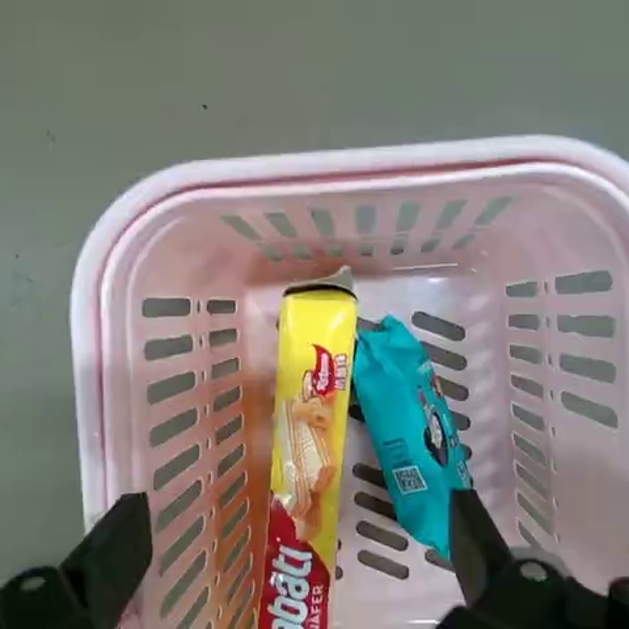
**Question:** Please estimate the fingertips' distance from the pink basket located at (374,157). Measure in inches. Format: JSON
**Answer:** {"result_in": 4.2}

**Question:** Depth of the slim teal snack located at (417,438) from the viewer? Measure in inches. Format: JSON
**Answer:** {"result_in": 10.3}

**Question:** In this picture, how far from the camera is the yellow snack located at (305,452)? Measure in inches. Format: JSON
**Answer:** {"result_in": 8.6}

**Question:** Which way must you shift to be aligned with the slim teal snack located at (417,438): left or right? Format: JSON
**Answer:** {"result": "right"}

